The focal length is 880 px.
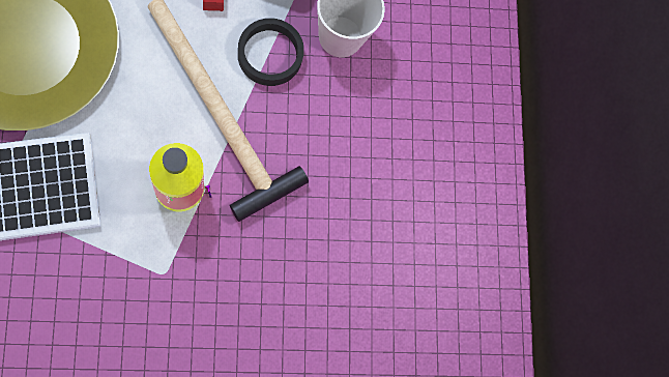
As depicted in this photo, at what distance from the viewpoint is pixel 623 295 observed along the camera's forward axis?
98.9 cm

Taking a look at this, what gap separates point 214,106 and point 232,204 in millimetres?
140

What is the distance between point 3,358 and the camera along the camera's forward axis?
111.6 cm

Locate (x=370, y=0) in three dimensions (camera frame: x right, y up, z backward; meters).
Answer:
(0.049, 0.260, -1.216)

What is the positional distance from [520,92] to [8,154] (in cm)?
72.6

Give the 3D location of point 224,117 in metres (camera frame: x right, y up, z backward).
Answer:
(-0.151, 0.097, -1.201)

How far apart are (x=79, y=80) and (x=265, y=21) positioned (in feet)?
0.894

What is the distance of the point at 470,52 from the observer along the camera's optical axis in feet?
4.268

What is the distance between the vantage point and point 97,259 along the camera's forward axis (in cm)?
116.1

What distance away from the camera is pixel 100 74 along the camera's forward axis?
3.938ft

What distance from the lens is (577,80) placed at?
3.737 ft

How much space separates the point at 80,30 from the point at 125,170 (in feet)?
0.697

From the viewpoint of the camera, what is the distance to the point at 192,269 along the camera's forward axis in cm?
117.4

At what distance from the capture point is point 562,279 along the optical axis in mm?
1163

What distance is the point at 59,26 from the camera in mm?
1222

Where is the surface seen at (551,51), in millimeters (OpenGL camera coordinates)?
(301, 191, -1232)
